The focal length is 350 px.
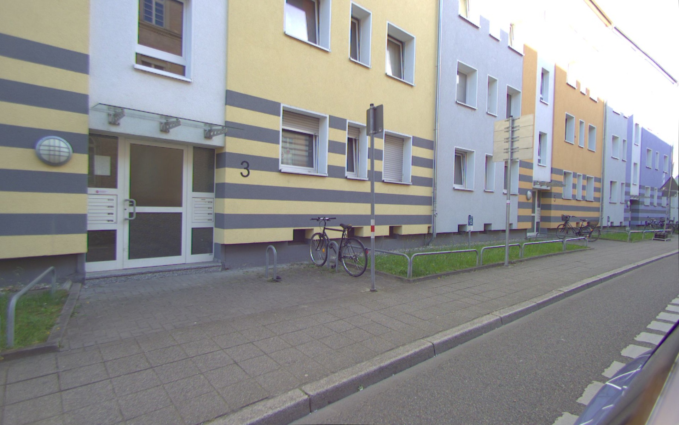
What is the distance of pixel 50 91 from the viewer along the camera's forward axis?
4815 mm

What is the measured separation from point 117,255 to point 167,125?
7.24 ft

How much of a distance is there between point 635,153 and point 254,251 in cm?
2791

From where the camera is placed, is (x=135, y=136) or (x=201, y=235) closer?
(x=135, y=136)

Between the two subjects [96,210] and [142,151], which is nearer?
[96,210]

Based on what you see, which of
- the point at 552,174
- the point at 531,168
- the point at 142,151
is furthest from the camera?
the point at 552,174

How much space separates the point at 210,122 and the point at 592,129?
73.2 feet

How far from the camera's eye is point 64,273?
510 cm

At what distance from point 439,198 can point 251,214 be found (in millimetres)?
6602

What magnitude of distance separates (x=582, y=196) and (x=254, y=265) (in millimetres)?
19345

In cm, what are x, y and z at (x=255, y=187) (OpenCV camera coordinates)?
(-156, -40, 693)

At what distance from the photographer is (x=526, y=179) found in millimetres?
14745

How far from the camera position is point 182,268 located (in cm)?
614

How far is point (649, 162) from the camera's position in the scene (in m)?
25.6

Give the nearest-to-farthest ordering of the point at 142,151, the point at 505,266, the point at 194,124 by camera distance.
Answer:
the point at 194,124, the point at 142,151, the point at 505,266

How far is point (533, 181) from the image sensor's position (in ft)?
49.8

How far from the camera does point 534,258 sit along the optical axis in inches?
376

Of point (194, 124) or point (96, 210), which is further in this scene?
point (194, 124)

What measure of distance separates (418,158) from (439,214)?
198cm

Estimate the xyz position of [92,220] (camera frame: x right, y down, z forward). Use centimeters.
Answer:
(-384, 18, 556)

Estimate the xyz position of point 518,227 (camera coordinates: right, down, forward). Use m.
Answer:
(7.78, 0.77, 14.84)

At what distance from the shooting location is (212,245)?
6.85m

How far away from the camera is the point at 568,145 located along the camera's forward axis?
57.1 feet
